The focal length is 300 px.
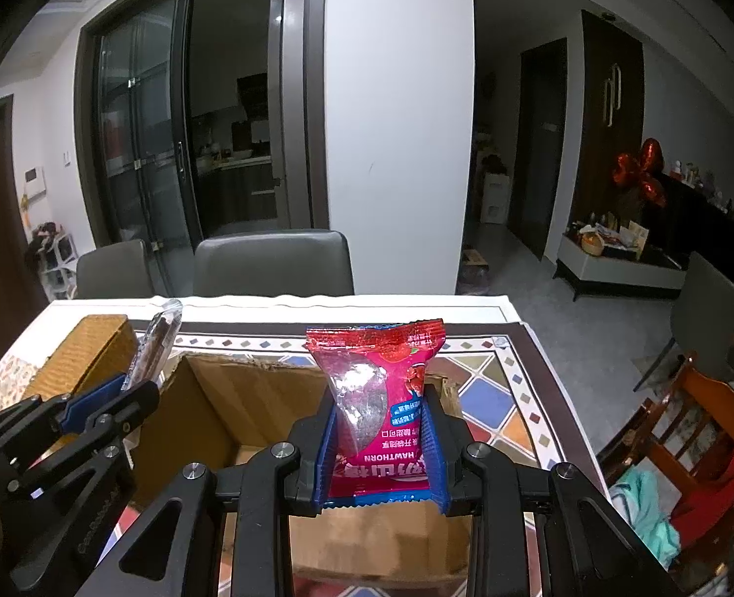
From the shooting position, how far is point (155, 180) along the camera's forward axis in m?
1.29

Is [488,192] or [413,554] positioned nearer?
[413,554]

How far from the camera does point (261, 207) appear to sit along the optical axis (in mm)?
3236

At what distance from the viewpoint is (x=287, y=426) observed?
0.27 meters

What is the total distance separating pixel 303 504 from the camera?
6.0 cm

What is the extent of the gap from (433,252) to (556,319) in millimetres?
1045

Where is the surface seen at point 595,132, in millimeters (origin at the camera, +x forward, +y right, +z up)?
(1500, 1645, 1251)

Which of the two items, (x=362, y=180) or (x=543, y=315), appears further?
(x=543, y=315)

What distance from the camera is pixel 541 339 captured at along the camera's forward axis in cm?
155.1

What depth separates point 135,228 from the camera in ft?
4.66

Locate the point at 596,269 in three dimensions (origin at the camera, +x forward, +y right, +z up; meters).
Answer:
(1.701, 1.617, 0.222)

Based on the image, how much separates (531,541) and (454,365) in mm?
275

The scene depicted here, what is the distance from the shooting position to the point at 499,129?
2957 mm

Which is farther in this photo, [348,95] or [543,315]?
[543,315]

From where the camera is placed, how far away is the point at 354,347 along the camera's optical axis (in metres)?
0.12

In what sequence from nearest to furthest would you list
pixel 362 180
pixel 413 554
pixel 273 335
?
1. pixel 413 554
2. pixel 273 335
3. pixel 362 180

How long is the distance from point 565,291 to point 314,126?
2.08 meters

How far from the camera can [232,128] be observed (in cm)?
303.8

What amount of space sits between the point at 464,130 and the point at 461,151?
9.7 cm

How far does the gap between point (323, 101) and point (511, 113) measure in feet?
8.86

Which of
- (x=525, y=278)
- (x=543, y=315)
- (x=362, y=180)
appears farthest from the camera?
(x=525, y=278)

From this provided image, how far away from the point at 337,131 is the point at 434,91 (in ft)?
1.38

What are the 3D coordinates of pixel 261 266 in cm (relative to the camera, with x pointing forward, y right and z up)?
(62.3, -22.6, 7.0)
